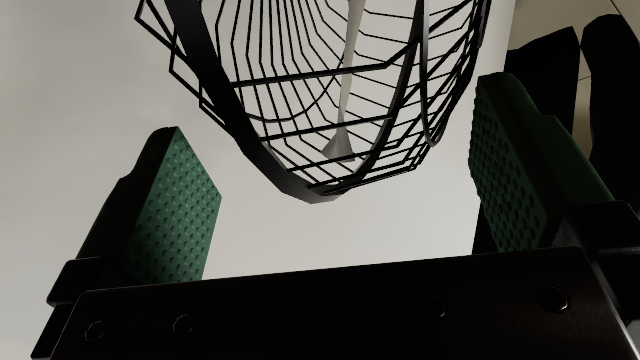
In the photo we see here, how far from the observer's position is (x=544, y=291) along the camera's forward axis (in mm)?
58

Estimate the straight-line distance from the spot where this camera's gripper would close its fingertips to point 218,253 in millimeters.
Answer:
245

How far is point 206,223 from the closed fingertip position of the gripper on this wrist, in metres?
0.052

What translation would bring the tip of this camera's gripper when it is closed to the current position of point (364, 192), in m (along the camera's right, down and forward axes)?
(0.050, 0.027, 0.318)

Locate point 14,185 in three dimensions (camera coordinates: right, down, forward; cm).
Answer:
(-21.9, 0.4, 27.0)

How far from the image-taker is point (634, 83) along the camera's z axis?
662 millimetres

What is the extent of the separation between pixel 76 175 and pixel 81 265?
0.798ft

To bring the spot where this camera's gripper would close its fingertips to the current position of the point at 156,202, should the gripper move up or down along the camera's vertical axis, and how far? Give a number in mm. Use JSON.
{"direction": "down", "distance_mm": 18}

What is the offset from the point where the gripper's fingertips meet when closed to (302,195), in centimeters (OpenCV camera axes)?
(-1.0, 1.8, 0.7)

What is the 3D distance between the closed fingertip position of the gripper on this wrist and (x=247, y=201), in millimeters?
248

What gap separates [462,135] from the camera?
57.6 cm

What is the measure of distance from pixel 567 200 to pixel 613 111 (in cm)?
76.6

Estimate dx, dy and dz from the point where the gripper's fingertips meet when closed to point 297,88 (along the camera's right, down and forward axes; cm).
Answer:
(-2.8, -9.0, 29.0)

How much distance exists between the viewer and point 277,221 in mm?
380

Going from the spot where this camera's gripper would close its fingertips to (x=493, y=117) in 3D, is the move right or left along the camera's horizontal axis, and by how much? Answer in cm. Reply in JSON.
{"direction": "right", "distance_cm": 4.3}

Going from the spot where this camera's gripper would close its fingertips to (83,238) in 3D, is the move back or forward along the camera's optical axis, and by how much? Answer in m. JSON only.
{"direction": "forward", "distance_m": 0.156}

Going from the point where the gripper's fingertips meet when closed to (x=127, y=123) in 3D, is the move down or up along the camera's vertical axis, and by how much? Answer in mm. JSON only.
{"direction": "up", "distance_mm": 36}

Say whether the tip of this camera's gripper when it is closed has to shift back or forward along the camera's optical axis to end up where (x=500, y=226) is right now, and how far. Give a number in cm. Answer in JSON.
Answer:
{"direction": "back", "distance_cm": 2.4}

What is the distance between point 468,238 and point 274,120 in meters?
0.440

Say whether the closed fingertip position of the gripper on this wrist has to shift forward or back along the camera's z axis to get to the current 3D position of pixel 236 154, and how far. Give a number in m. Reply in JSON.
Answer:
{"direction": "forward", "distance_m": 0.237}
